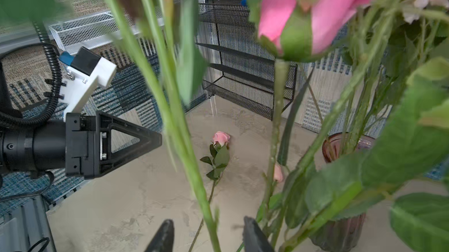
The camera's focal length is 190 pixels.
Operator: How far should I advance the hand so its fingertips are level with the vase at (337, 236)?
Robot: I'd say 17.3cm.
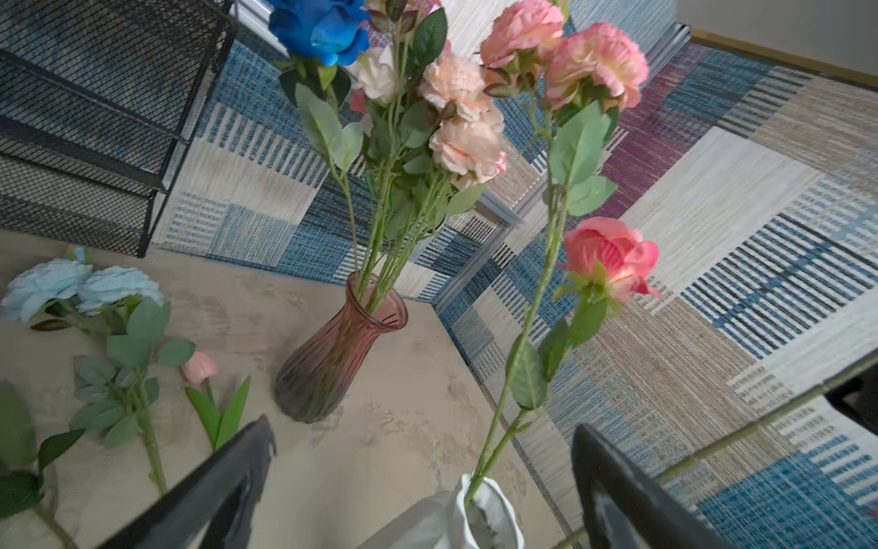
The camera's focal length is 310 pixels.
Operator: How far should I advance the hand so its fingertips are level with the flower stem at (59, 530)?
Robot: I'd say 7.3cm.
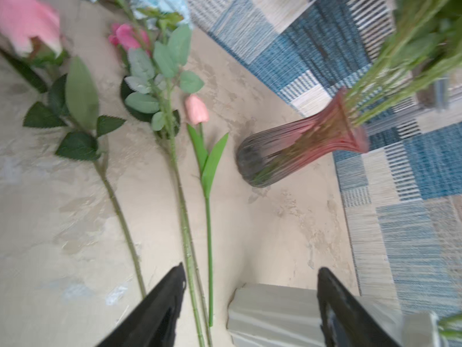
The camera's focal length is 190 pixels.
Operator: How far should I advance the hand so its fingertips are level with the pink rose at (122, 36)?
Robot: I'd say 23.3cm.
